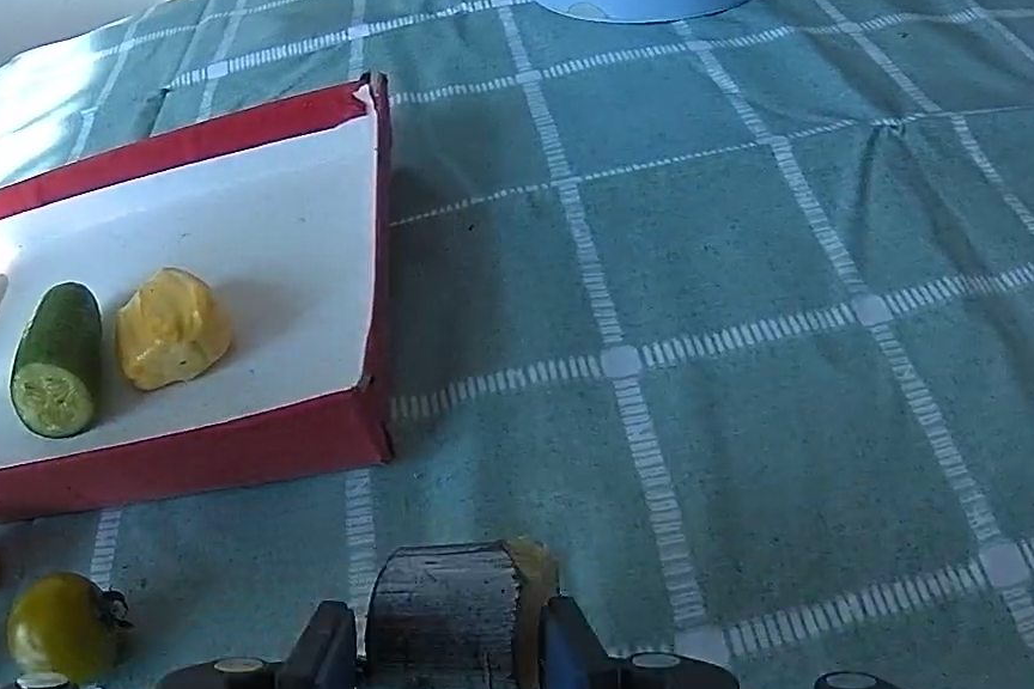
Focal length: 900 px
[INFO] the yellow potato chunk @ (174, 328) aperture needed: 5 centimetres
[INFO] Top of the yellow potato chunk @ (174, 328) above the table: 3 centimetres
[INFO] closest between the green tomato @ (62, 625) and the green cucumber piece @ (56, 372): the green tomato
